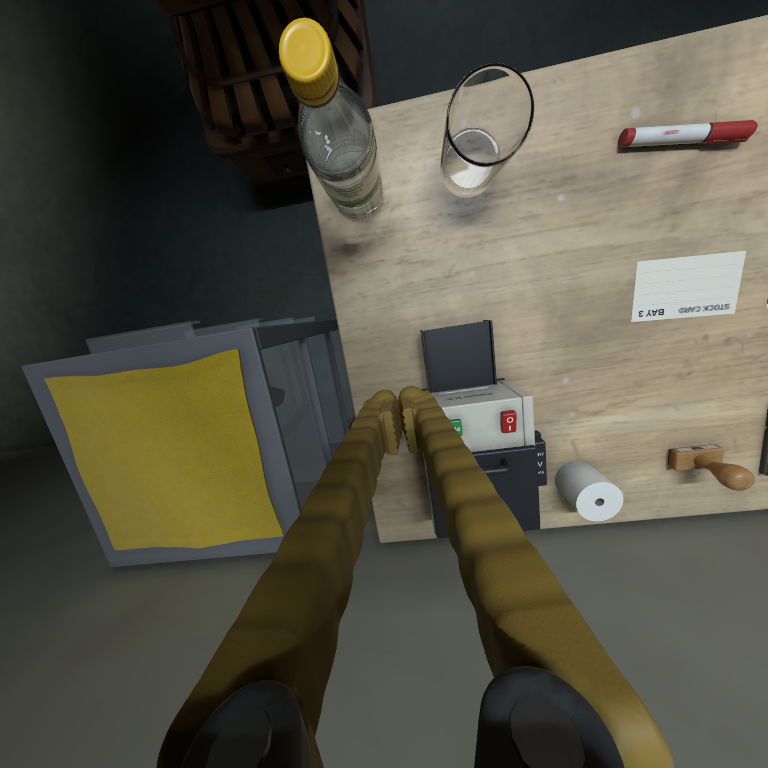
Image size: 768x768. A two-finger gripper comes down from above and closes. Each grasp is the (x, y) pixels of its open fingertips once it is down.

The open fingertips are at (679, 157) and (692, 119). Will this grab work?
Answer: Yes

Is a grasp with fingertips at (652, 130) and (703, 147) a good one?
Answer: No

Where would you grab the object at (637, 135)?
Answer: [[676, 156], [683, 120]]

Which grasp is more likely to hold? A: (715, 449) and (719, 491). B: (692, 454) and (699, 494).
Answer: A

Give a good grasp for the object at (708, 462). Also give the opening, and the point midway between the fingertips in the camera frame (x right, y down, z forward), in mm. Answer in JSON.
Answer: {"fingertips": [[714, 491], [731, 446]], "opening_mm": 65, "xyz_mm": [443, 112, 383]}

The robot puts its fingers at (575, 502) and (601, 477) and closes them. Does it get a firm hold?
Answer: No

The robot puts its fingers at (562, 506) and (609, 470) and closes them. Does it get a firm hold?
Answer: Yes

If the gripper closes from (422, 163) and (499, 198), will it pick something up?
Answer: No

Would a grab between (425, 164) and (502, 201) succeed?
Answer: No

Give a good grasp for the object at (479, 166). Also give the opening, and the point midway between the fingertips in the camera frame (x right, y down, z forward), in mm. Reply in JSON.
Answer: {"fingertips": [[435, 147], [501, 180]], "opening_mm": 90, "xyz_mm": [103, -269, 357]}

